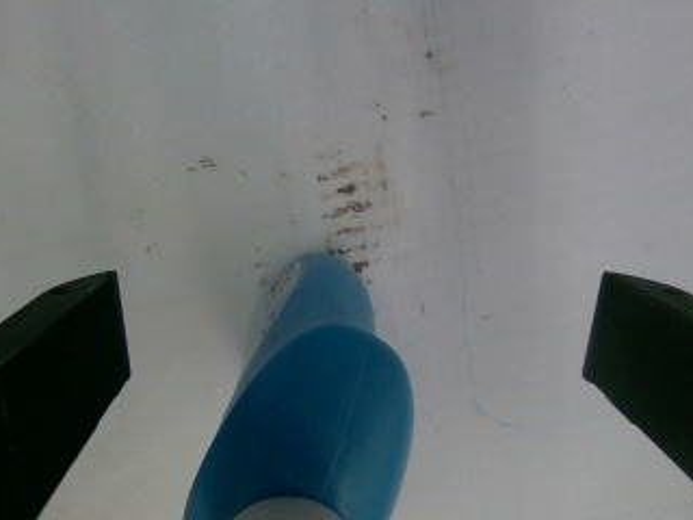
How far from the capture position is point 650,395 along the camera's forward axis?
0.285 ft

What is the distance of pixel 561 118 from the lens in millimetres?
274

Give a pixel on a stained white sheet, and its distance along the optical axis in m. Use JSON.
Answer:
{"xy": [178, 131], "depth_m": 0.257}

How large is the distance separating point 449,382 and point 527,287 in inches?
2.92

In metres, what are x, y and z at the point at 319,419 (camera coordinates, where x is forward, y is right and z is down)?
(0.113, -0.007, 0.038)

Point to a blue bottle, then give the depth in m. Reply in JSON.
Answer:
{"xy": [312, 399], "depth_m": 0.117}

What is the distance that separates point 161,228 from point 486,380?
0.706 ft

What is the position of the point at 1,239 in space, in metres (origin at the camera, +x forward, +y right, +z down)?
(0.256, -0.200, -0.012)

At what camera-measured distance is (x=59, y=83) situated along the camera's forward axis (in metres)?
0.247

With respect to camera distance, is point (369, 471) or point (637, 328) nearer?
point (637, 328)

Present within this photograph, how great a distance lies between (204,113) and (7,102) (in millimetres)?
110

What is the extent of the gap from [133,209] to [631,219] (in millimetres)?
290

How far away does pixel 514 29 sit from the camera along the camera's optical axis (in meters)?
0.265

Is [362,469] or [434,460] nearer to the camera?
[362,469]

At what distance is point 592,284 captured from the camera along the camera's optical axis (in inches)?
11.50

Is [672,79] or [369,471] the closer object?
[369,471]

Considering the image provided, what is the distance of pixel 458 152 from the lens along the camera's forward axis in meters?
0.272

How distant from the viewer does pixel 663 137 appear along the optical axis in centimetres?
28.1

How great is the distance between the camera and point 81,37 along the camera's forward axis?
244 mm
